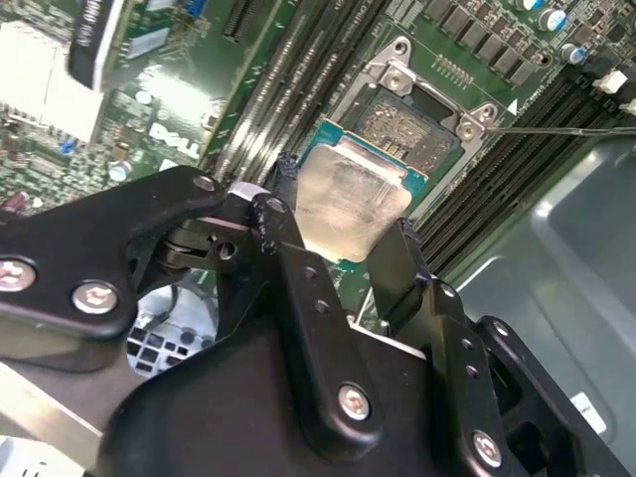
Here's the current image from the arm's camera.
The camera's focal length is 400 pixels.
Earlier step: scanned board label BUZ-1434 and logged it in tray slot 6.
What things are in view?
Circuit board, processor, socket, memory slots, black gripper
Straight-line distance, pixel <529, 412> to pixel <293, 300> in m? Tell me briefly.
roughly 0.064 m
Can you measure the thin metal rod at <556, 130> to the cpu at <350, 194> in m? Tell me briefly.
My estimate is 0.130 m.
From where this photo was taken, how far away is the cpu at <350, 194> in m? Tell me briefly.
That's 0.143 m.
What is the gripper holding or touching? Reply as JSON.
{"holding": "computer processor"}
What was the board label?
BUZ-1434
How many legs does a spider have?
Eight
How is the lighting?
Bright, with some glare
